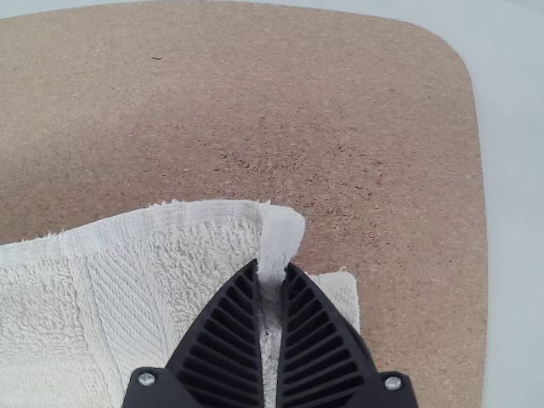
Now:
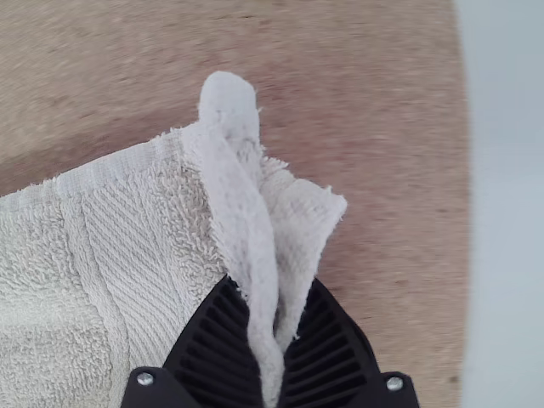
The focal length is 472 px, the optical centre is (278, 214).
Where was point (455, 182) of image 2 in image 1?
[478, 312]
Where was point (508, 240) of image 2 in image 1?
[505, 351]
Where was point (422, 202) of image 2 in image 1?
[457, 322]
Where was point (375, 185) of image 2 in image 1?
[432, 308]
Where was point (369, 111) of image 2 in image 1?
[435, 263]
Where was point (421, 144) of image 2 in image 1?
[462, 287]
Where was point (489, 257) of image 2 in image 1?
[492, 360]
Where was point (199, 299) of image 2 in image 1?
hidden
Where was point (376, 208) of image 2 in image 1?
[431, 322]
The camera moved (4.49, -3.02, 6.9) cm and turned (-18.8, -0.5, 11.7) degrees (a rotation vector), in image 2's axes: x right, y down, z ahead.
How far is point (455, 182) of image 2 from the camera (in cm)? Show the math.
In image 1: (478, 312)
Lens distortion: too large to triangulate
Depth by eye ≈ 13.0 cm
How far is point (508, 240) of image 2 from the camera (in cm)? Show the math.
In image 1: (505, 351)
Lens distortion: too large to triangulate
Depth by eye ≈ 12.9 cm
